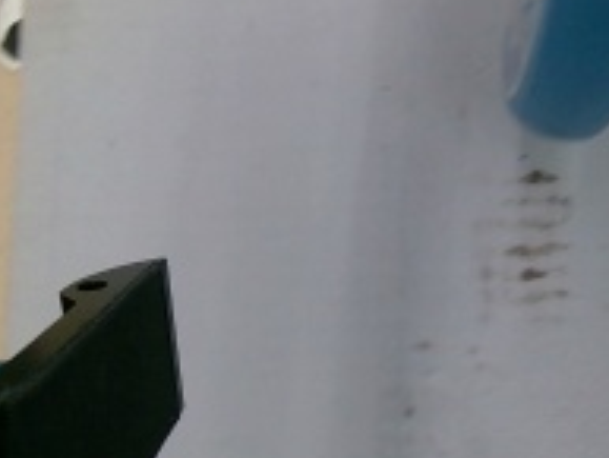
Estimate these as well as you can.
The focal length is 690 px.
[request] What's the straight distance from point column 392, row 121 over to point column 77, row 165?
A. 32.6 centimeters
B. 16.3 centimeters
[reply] B. 16.3 centimeters
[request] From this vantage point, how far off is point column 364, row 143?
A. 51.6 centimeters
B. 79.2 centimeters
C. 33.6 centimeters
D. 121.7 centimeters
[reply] C. 33.6 centimeters
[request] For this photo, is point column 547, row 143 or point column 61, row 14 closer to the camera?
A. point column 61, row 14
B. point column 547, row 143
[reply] B. point column 547, row 143
